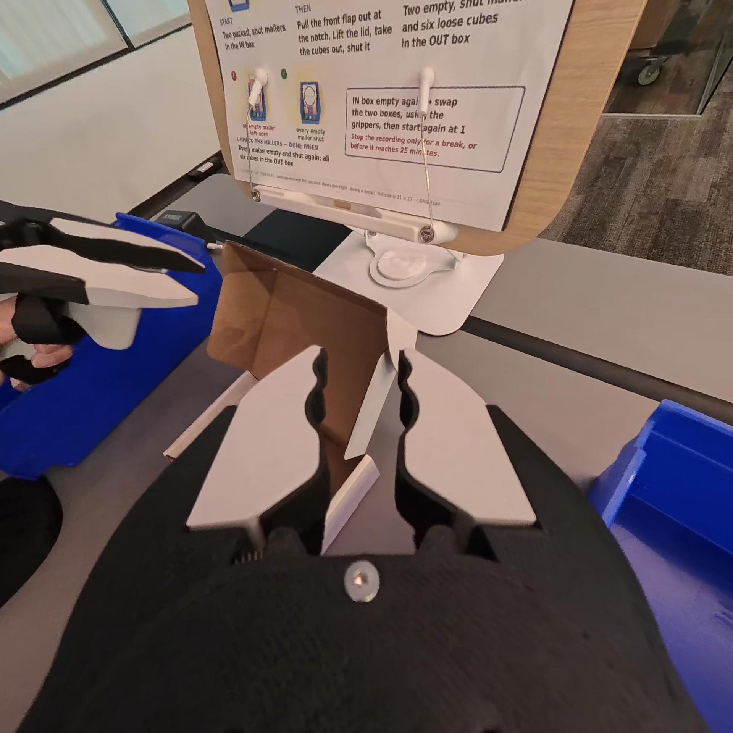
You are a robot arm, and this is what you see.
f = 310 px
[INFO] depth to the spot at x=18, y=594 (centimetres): 28.0
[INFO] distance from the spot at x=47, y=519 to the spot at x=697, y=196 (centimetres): 225.9
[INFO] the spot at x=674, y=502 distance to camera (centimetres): 20.9
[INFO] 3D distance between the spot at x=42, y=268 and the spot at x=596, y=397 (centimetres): 40.4
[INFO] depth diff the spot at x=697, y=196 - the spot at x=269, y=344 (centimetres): 108.0
